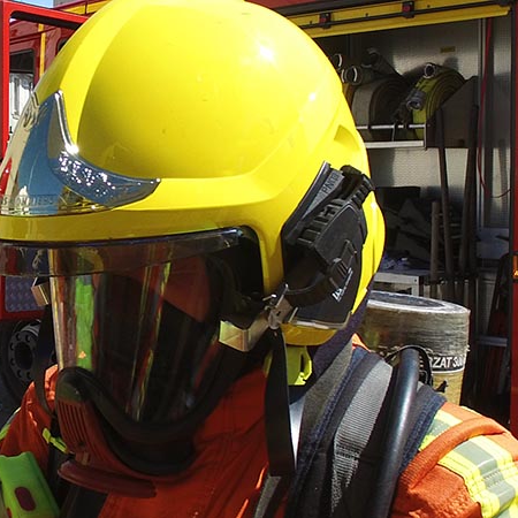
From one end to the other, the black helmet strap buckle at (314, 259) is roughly 14.8 cm.
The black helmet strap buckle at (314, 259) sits 96.5 cm from the camera.
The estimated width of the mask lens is 12.8 cm.
